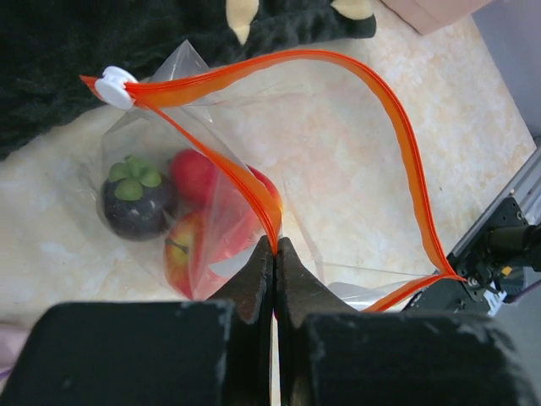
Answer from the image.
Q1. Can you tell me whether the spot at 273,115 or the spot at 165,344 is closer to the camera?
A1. The spot at 165,344

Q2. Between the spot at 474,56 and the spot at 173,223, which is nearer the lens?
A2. The spot at 173,223

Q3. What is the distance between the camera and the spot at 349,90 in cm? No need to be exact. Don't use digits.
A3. Forty-five centimetres

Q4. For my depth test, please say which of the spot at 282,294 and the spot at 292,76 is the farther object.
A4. The spot at 292,76

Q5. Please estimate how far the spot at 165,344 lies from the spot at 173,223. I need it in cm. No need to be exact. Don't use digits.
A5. Twenty-six centimetres

